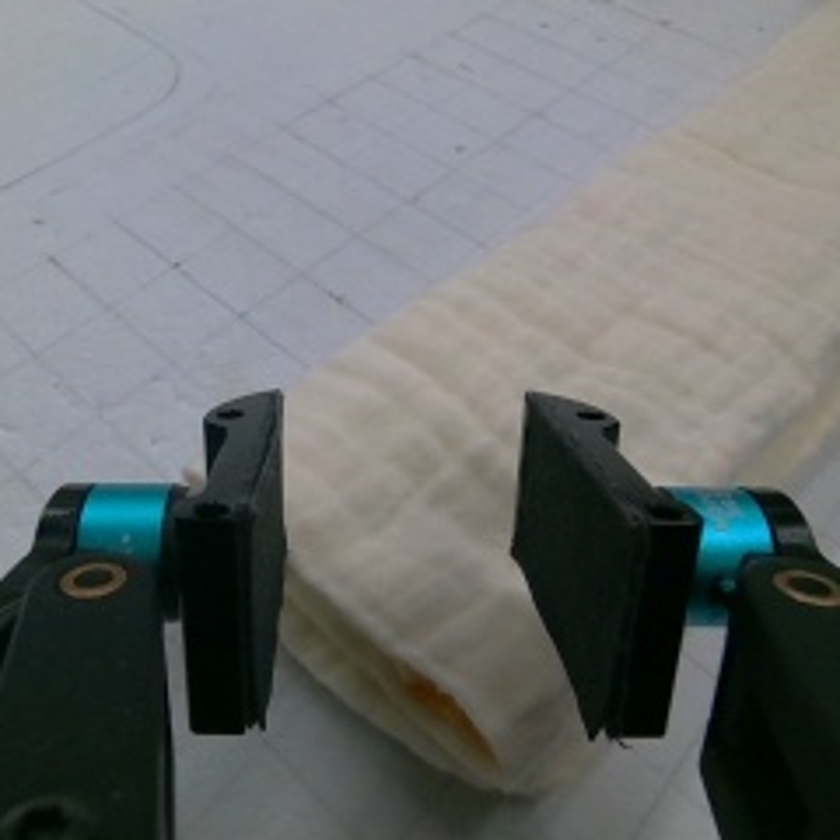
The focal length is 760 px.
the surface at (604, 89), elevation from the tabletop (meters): 0.000
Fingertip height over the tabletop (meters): 0.031
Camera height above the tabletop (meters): 0.127
